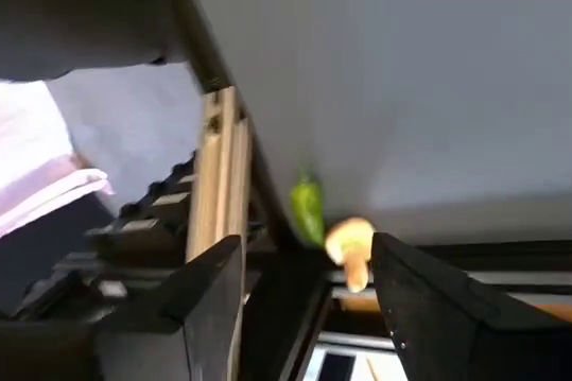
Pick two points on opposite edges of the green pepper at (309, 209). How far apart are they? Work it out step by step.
Physical size ≈ 1.7 cm
Edge pixels: (293, 211), (322, 208)
Size in the image = sqrt((322 - 293)^2 + (211 - 208)^2) = 29 px
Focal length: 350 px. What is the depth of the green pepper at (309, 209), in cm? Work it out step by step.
Depth = focal length * physical size / size in the image = 350 * 1.7 / 29 = 20.5 cm
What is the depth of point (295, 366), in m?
0.17
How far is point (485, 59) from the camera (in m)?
0.13
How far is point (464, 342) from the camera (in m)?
0.07
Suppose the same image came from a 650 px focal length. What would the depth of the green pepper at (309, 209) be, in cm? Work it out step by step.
Depth = focal length * physical size / size in the image = 650 * 1.7 / 29 = 38.1 cm
